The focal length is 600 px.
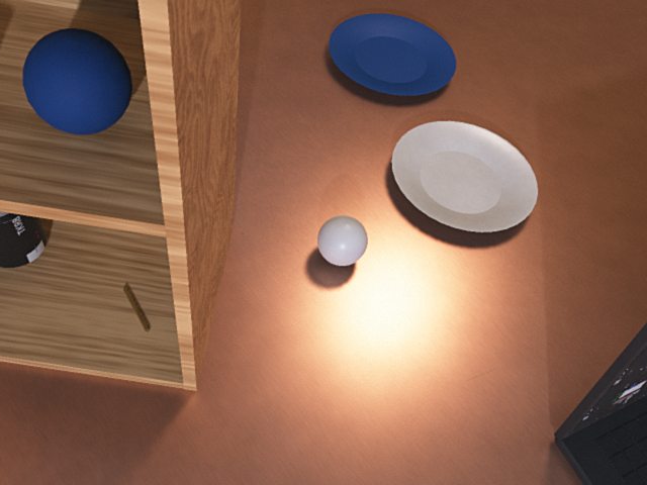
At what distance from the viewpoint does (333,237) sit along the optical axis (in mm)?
650

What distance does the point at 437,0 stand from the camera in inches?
40.99

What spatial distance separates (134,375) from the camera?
56.7 cm

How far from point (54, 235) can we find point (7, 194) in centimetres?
29.6

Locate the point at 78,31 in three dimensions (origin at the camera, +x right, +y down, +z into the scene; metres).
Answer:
(-0.151, -0.130, 0.365)

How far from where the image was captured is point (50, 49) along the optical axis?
1.160 feet

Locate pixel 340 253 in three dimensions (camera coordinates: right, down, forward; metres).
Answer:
(0.018, 0.012, 0.651)

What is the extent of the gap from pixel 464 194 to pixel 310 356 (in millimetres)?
307

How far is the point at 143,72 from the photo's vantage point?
17.62 inches

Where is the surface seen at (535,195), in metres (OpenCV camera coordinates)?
(0.267, -0.059, 0.770)

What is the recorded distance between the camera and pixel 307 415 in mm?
582

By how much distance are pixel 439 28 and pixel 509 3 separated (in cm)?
16.8

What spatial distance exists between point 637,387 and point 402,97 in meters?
0.493

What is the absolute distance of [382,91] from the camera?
0.855 m

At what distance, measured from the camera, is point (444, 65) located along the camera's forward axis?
916 millimetres

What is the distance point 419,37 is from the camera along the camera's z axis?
95.3 cm
